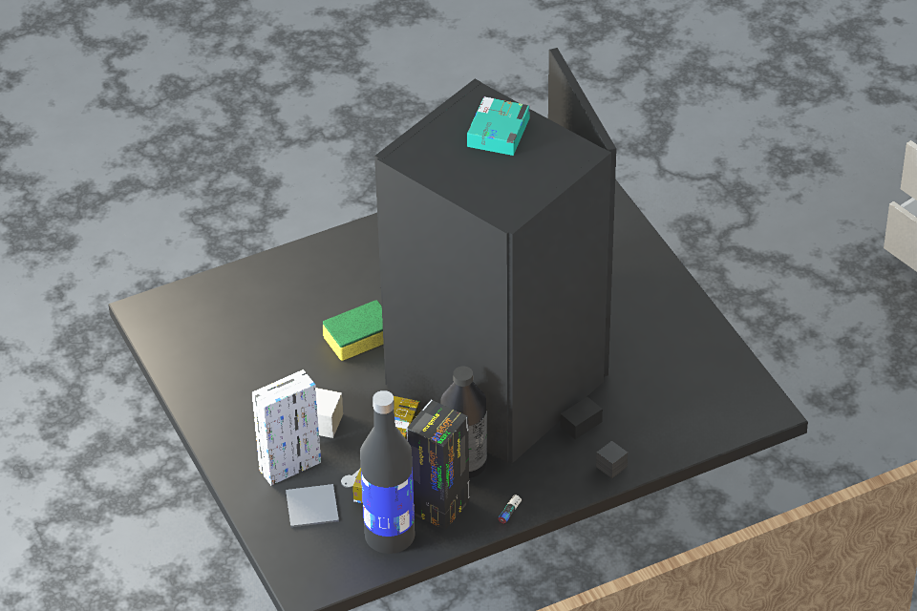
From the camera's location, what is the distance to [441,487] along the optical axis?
4.110 metres

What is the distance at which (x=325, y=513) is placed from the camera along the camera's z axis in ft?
13.774

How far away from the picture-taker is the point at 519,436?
424.6 centimetres

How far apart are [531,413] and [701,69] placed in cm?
189.3

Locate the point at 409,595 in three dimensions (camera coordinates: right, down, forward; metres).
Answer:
(-0.088, 0.519, 4.940)

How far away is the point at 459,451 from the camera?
13.471ft

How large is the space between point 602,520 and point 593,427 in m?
0.767

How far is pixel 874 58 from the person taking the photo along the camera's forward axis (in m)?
5.978

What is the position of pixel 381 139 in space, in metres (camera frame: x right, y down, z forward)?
(-0.162, -0.349, 5.812)

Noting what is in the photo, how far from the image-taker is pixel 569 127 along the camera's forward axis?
421.2 cm

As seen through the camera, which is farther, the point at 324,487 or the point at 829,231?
the point at 829,231

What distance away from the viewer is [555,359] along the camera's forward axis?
4.220 m

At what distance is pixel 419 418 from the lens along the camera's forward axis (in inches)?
160.60

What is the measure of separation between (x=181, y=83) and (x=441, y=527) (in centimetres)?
203.5

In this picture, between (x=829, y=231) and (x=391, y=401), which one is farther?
(x=829, y=231)

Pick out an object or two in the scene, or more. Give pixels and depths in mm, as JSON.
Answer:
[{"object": "tile", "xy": [311, 505], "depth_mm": 4210}, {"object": "box", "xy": [439, 463], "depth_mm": 4074}]

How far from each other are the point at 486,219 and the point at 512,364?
271 mm

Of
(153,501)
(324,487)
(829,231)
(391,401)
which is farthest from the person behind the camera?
(829,231)
